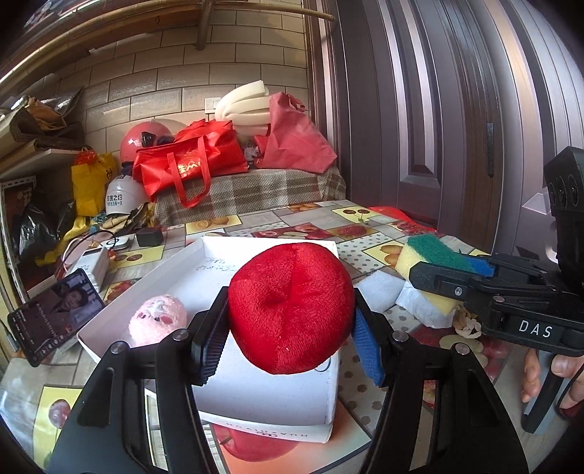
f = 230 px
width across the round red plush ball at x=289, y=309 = 2.3 in
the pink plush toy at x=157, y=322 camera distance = 7.2 in
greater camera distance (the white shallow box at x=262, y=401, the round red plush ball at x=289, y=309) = the white shallow box
